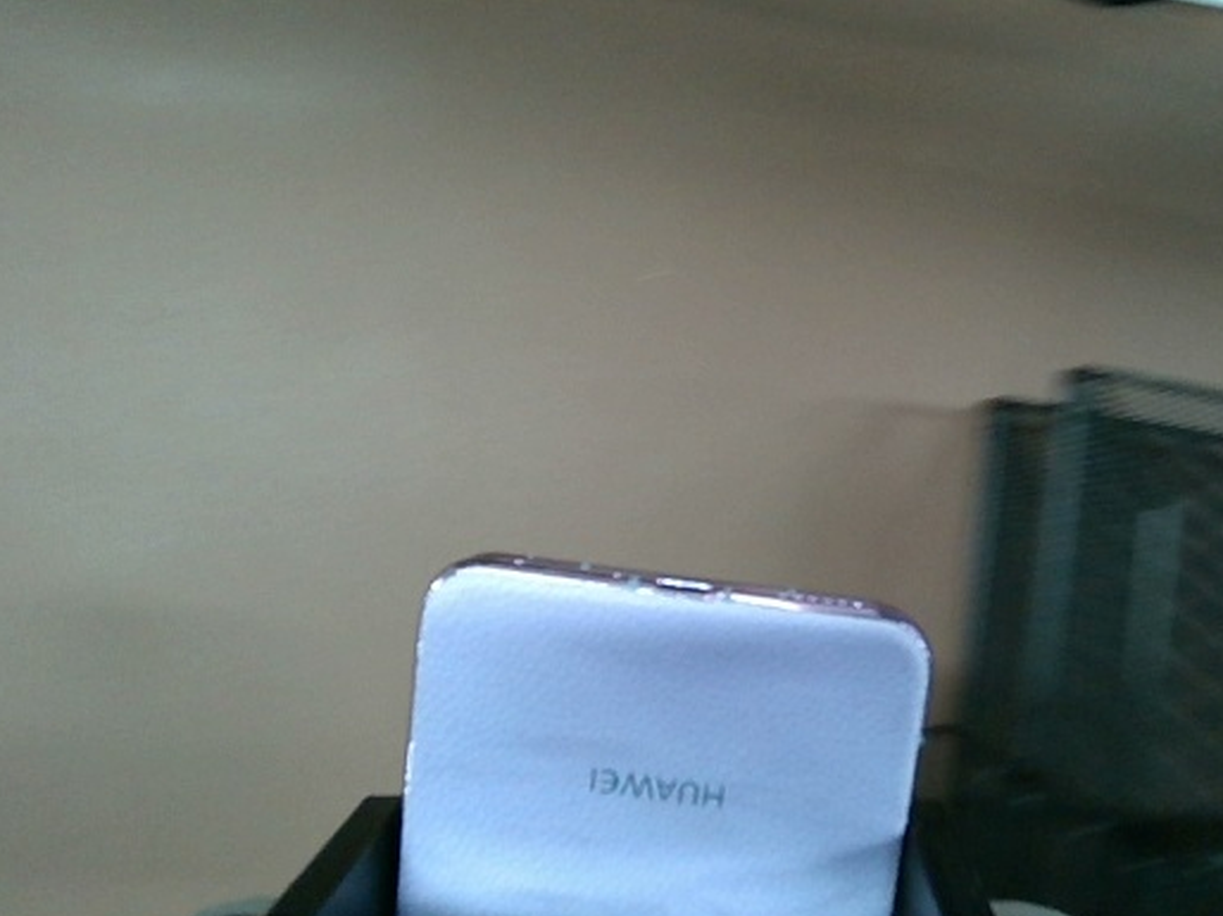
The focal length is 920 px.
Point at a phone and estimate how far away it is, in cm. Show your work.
Pixel: (662, 764)
Edges: (406, 805), (899, 847)
Apparent span = √((899 − 406)² + (847 − 805)²) = 495 px
Actual span ≈ 7.0 cm
Depth = focal length × actual span / apparent span = 920 × 7.0 / 495 = 13.0 cm
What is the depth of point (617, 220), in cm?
35.8
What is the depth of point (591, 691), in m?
0.13
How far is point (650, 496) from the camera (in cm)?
35.3
